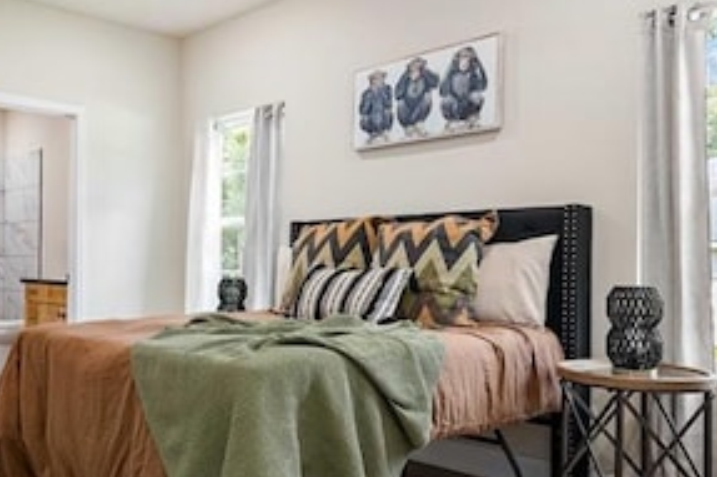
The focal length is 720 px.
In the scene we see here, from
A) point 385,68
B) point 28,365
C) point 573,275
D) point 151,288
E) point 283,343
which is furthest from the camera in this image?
point 151,288

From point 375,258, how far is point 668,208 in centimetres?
124

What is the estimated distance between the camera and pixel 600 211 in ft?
11.1

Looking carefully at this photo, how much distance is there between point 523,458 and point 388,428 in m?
1.50

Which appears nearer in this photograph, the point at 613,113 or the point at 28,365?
the point at 28,365

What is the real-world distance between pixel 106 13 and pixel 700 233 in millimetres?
3754

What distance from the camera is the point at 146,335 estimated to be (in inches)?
98.9

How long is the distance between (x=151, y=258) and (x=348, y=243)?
2.02 meters

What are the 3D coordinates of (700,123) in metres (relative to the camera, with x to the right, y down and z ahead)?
(1.27, -0.44, 3.13)

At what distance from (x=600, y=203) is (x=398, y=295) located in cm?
94

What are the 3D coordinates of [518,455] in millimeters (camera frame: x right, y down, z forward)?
(694, 1004, 3519)

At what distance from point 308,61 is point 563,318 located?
222 cm

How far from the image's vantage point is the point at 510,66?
366 centimetres

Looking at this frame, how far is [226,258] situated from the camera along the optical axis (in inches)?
204

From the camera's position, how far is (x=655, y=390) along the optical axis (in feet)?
8.51

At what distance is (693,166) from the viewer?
10.2ft

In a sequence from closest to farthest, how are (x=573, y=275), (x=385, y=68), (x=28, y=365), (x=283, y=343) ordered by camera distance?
(x=283, y=343), (x=28, y=365), (x=573, y=275), (x=385, y=68)

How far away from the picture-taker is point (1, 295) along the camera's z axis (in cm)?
644

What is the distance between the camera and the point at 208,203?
17.1ft

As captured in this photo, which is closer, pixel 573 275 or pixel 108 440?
pixel 108 440

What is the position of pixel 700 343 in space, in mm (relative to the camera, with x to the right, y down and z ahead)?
(1246, 402, 3057)

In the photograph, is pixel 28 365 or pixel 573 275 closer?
pixel 28 365

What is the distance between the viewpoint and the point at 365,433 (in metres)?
2.13
